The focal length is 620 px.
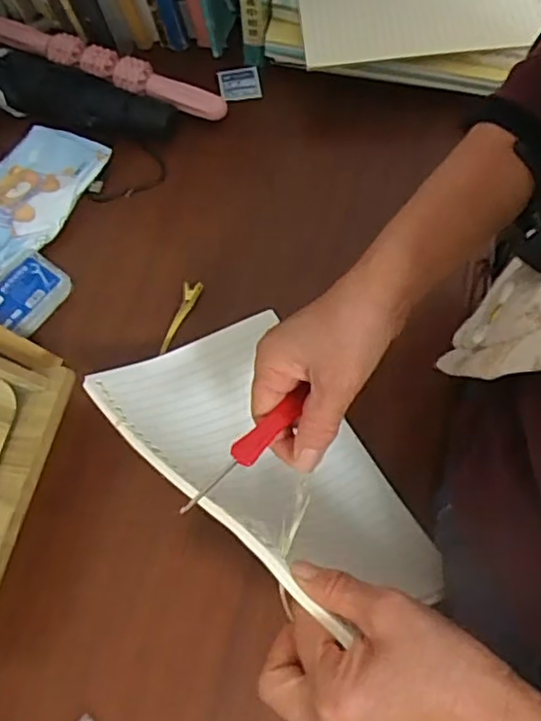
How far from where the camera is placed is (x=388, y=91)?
641mm

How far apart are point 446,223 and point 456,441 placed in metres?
0.139

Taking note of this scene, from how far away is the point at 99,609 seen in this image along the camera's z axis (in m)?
0.487

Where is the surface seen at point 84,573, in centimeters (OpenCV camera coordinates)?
(-14.4, 16.3, 49.6)

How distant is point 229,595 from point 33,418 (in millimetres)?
200

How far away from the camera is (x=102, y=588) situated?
0.493m

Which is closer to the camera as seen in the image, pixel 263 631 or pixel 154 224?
pixel 263 631

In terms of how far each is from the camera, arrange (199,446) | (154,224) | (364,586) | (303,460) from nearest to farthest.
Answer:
(364,586)
(303,460)
(199,446)
(154,224)

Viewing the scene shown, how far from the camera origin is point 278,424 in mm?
374

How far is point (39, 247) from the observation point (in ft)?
1.861

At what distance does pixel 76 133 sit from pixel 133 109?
0.208ft

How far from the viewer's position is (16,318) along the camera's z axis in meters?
0.533

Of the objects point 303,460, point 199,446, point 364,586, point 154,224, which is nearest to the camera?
point 364,586

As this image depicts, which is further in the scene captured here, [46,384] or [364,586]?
[46,384]

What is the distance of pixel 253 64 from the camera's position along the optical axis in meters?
0.661

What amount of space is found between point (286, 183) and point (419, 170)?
14.1cm

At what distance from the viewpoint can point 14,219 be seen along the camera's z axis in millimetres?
564

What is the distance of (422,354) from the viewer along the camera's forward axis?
0.609 metres

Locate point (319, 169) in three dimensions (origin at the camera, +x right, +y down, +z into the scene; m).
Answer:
(0.052, -0.204, 0.646)

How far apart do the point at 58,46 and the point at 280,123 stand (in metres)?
0.246

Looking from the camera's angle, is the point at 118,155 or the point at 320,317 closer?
the point at 320,317

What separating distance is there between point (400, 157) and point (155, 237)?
0.271 meters

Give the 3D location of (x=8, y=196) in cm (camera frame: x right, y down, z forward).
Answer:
(-24.8, -15.5, 57.0)
